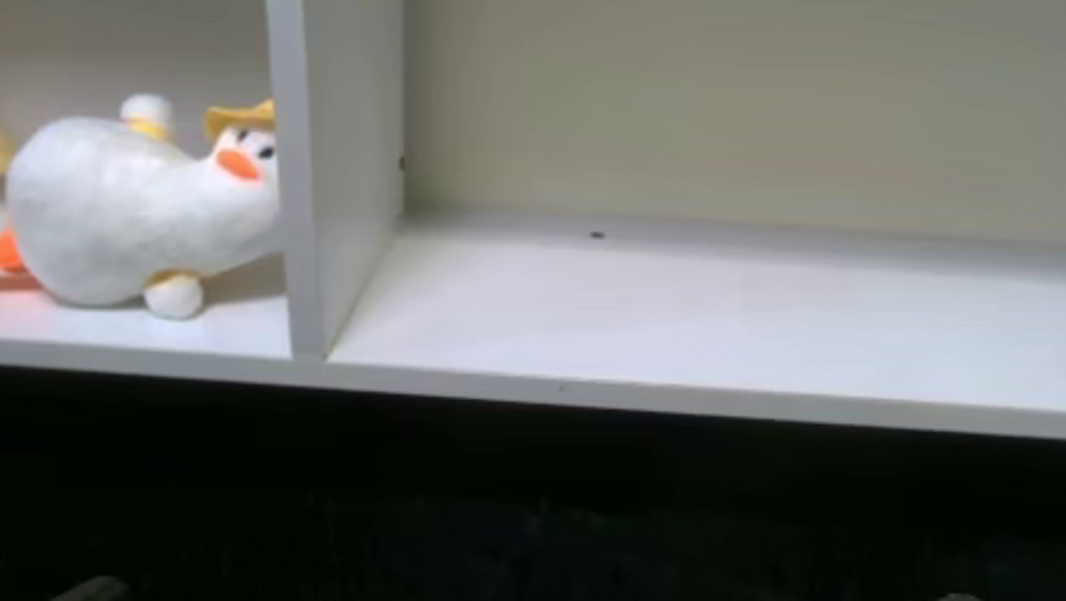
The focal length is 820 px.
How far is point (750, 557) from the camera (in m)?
0.361
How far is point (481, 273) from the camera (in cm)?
39.8
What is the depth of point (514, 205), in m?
0.482
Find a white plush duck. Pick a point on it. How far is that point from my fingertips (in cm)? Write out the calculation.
Where the fingertips would meet: at (533, 600), depth ≈ 9.9 cm
White plush duck: at (140, 218), depth ≈ 31.4 cm
Ahead = object depth − fingertip depth = 31.4 − 9.9 = 21.5 cm
Right of the fingertips ≈ -15.1 cm
Down from the fingertips ≈ -8.1 cm
Distance = √(ahead² + right² + down²) = √(21.5² + (-15.1)² + (-8.1)²) = 27.5 cm
